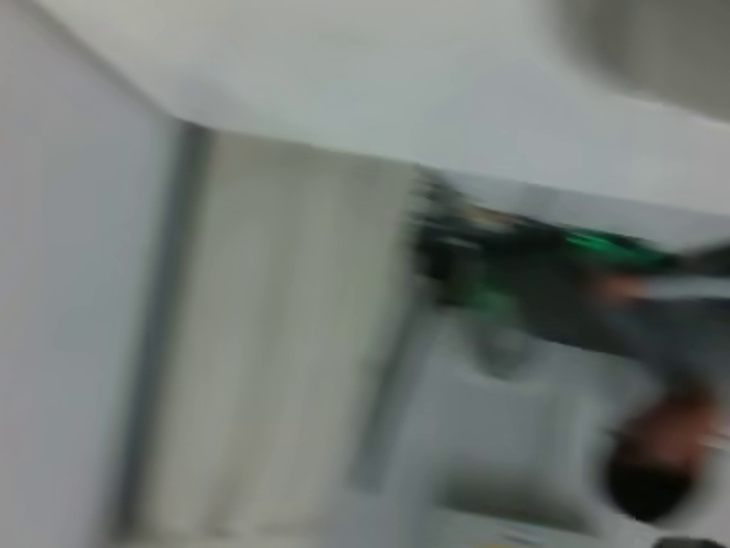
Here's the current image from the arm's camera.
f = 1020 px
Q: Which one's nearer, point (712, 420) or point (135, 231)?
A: Point (135, 231), I think.
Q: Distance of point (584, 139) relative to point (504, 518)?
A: The distance is about 313.0 cm.
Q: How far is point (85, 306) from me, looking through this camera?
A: Depth: 68.8 cm.
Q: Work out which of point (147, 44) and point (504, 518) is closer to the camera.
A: It's point (147, 44).
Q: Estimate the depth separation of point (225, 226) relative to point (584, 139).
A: Looks like 23.6 cm.
